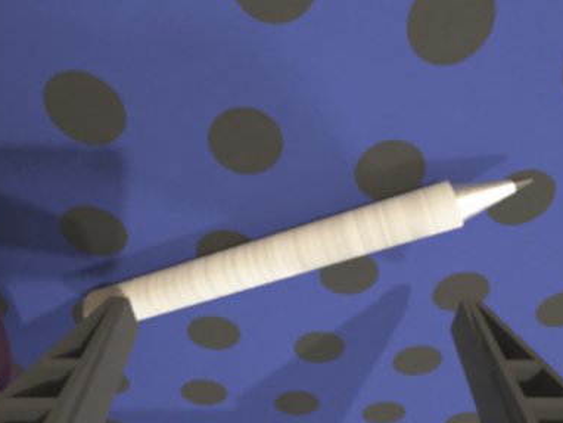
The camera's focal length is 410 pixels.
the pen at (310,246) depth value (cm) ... 9.6
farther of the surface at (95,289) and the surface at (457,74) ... surface at (95,289)
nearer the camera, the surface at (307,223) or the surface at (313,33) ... surface at (313,33)
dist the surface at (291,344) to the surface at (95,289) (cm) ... 6.0
